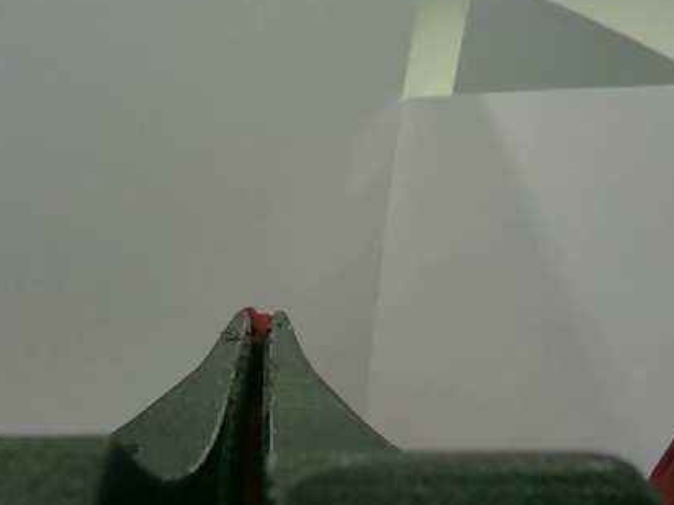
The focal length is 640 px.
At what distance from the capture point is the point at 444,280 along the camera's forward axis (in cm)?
117.7

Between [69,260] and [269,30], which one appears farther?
[269,30]

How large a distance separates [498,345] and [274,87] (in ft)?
1.880

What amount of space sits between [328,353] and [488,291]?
1.070 feet

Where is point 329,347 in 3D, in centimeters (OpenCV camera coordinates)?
(-1.6, 18.2, 123.0)

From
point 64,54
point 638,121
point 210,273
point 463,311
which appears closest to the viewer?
point 64,54

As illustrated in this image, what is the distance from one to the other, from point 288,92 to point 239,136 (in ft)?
0.402

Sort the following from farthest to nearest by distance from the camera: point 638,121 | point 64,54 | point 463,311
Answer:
point 463,311, point 638,121, point 64,54

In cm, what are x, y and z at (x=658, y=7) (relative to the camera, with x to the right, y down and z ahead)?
(145.0, -111.1, 296.0)

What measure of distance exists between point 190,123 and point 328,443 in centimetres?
92.9

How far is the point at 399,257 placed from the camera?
4.108ft

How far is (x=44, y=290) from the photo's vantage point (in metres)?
0.853

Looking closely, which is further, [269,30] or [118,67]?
[269,30]

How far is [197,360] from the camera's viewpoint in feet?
3.403

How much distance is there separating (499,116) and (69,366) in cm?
79.3

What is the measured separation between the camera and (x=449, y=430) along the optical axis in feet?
3.866

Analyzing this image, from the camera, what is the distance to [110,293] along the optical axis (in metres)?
0.916

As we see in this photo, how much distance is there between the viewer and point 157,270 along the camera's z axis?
962 mm

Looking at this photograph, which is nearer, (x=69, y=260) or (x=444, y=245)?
(x=69, y=260)

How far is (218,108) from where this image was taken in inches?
38.68

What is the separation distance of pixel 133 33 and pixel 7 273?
0.375 meters

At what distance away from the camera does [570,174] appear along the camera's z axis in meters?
0.996

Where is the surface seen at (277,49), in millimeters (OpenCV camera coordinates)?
(-99, -332, 1037)
